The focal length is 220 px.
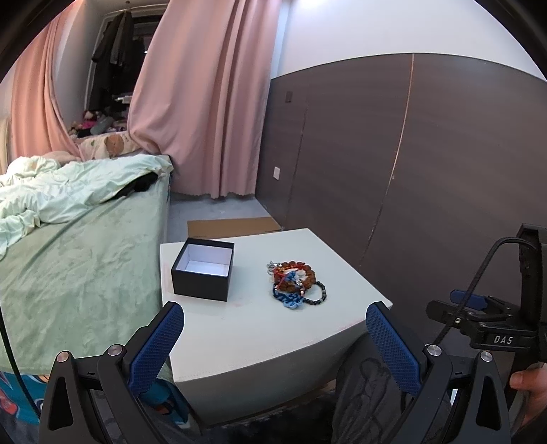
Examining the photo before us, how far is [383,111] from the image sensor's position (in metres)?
0.741

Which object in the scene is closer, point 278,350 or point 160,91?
point 278,350

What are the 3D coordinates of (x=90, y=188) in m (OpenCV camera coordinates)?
(-0.722, -0.151, 0.635)

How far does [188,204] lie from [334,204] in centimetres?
128.7

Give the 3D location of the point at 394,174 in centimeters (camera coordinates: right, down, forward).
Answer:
(46.3, -18.9, 73.6)

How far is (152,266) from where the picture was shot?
16.99 inches

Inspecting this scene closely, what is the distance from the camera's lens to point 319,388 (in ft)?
1.896

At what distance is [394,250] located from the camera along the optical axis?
75.4cm

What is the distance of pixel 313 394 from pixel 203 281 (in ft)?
1.887

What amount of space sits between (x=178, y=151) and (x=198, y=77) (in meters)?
0.638

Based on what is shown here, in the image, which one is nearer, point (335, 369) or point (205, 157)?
point (335, 369)

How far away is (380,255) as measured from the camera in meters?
0.820

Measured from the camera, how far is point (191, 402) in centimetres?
25.8

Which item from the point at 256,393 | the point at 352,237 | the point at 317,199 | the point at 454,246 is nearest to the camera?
the point at 256,393

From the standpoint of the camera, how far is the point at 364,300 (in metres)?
0.411

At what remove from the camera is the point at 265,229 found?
5.249 ft

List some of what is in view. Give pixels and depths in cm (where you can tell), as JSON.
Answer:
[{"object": "pale table", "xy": [265, 333], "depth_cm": 31.9}, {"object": "open black box", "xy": [203, 269]}]

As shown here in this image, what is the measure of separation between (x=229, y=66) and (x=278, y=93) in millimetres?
463
